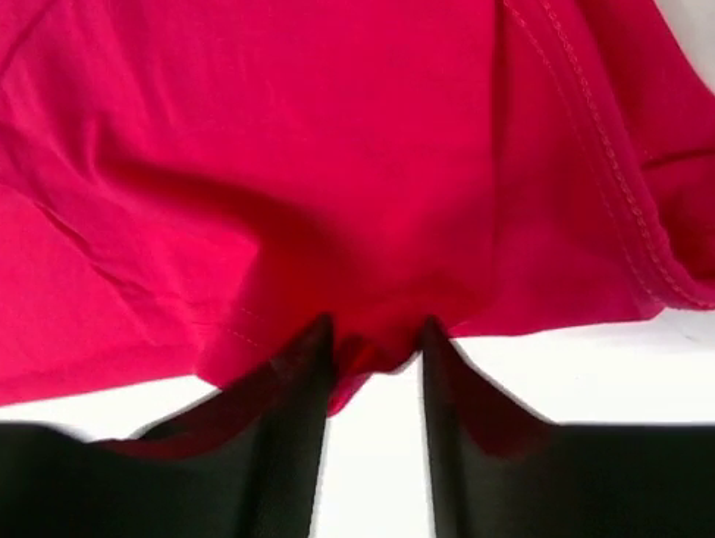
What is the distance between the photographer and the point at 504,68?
0.135 metres

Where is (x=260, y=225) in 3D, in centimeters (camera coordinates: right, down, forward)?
(-2.9, -1.3, 17.9)

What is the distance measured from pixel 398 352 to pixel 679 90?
0.101 m

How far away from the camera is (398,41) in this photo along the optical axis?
141mm

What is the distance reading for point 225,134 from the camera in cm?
17.5

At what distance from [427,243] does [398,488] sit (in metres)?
0.141

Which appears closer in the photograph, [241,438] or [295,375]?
[241,438]

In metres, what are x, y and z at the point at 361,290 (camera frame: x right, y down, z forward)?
(0.002, 0.007, 0.180)

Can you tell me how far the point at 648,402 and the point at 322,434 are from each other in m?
0.116

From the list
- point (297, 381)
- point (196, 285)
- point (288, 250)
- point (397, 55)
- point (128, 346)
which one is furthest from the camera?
point (128, 346)

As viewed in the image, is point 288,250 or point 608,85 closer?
point 608,85

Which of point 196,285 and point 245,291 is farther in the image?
point 196,285

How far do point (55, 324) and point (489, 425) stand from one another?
0.251 meters

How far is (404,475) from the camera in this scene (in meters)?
0.251

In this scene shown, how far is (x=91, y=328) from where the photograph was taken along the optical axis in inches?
10.44

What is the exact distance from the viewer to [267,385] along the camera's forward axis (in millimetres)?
97

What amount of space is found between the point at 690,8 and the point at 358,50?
0.253ft

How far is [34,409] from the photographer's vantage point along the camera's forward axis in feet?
1.097

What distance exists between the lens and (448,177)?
0.503 ft

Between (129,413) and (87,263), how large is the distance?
0.319ft

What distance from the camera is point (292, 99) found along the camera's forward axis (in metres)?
0.161

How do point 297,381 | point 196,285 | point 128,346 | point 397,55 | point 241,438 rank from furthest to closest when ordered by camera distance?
point 128,346
point 196,285
point 397,55
point 297,381
point 241,438

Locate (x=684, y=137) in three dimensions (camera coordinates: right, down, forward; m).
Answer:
(0.078, -0.031, 0.130)
